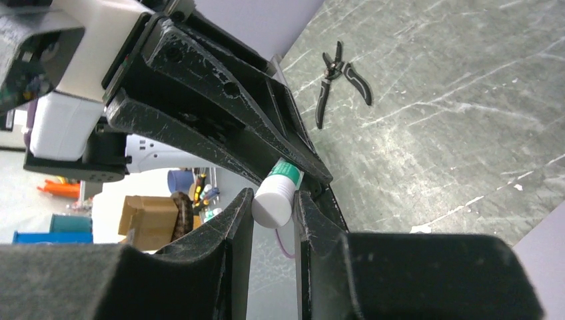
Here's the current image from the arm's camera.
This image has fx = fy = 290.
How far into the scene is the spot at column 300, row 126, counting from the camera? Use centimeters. 19.5 cm.
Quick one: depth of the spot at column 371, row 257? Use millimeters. 33 mm.
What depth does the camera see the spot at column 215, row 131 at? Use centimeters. 18.3 cm.
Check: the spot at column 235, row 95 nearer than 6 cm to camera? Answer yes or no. No.
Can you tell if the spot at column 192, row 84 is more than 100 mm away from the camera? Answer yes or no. Yes.
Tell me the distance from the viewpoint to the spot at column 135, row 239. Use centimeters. 149.6 cm.
